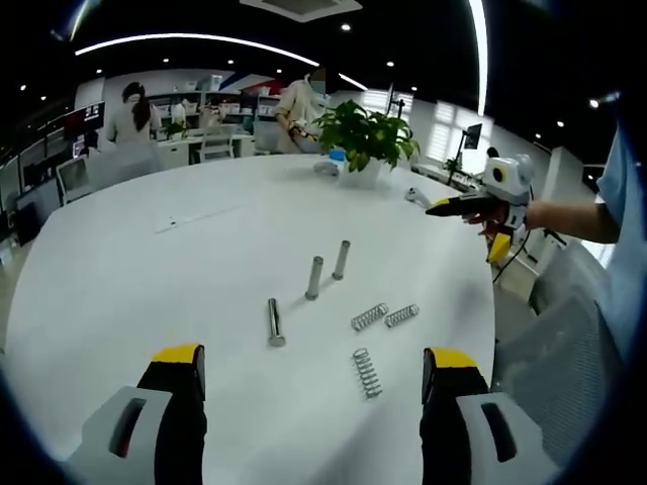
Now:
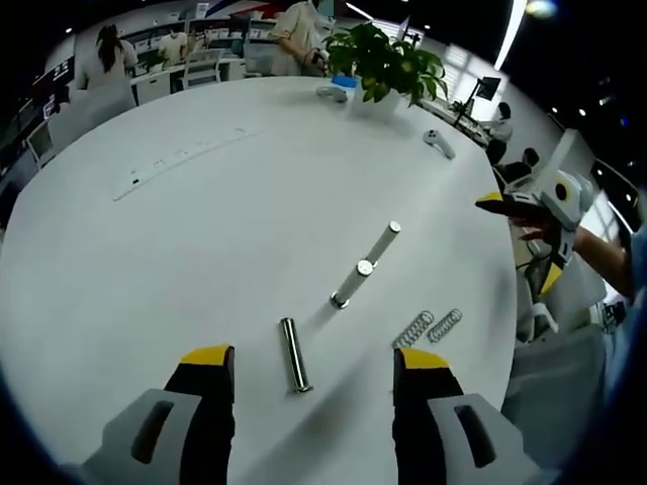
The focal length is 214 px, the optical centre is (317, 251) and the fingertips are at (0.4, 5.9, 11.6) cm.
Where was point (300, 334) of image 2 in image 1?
[280, 311]
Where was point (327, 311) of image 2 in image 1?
[301, 301]
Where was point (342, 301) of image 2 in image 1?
[313, 295]
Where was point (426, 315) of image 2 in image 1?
[382, 306]
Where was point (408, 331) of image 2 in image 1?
[366, 313]
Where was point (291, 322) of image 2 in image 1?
[273, 301]
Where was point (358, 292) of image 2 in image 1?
[328, 290]
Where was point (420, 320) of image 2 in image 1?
[377, 309]
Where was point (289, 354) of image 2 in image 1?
[270, 317]
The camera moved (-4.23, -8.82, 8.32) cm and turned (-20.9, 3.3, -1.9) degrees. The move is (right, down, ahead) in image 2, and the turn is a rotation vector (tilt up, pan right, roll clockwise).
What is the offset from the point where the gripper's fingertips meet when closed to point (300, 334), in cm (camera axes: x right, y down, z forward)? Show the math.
Same point in image 1: (280, 311)
Lens distortion: small
Without the rotation = (280, 311) rotated by (20.9, -3.3, 1.9) degrees = (268, 230)
Disparity in y = 230 − 334 = -104 px
Pixels from centre = 230 − 251 = -21 px
Depth = (focal length × move down − pixels from centre × move ahead) / disparity = (214 × (-8.82) − (-21) × 8.32) / (-104) = (-1887.48 − (-174.72)) / (-104) = -1712.76 / (-104) = 16.5 cm
Right of the camera ≈ -1.4 cm
Down from the camera ≈ 6.8 cm
From the fingertips = (right, down, depth) − fingertips = (-1.4, 6.8, 16.5) − (0.4, 5.9, 11.6) = (-1.8, 0.9, 4.9) cm
Between the fingers? no
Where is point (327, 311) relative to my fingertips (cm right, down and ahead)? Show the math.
Same point in image 1: (301, 301)
Lens distortion: small
Without the rotation = (301, 301) rotated by (20.9, -3.3, 1.9) degrees = (288, 221)
Disparity in y = 221 − 311 = -90 px
Pixels from centre = 221 − 251 = -30 px
Depth = (focal length × move down − pixels from centre × move ahead) / disparity = (214 × (-8.82) − (-30) × 8.32) / (-90) = (-1887.48 − (-249.6)) / (-90) = -1637.88 / (-90) = 18.2 cm
Right of the camera ≈ 0.8 cm
Down from the camera ≈ 5.3 cm
From the fingertips = (right, down, depth) − fingertips = (0.8, 5.3, 18.2) − (0.4, 5.9, 11.6) = (0.4, -0.6, 6.6) cm
Between the fingers? no
